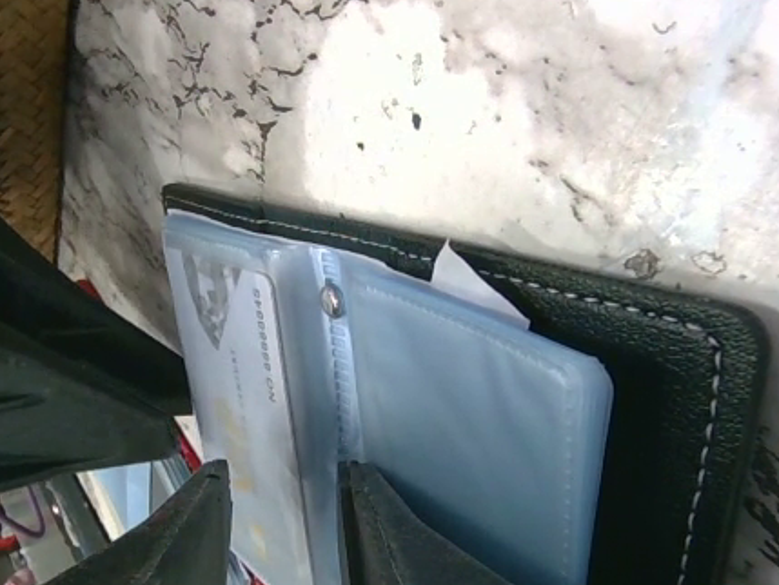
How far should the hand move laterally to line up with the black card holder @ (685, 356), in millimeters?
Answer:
46 mm right
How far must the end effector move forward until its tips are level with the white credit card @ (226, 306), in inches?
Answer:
1.3 in
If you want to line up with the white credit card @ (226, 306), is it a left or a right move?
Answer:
Left
